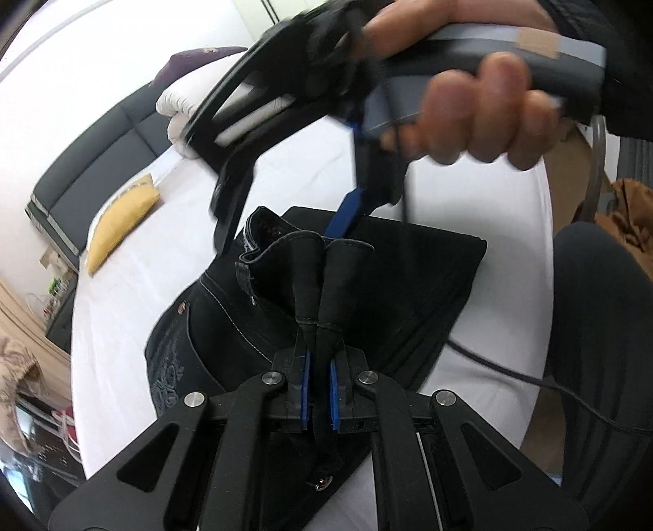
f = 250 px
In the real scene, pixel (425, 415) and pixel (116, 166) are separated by 216 cm, point to point.
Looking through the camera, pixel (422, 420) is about 6 cm away.
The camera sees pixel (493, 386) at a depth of 13 cm.
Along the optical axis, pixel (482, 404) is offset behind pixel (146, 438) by 8 cm.
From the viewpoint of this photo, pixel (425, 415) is 6 cm away.
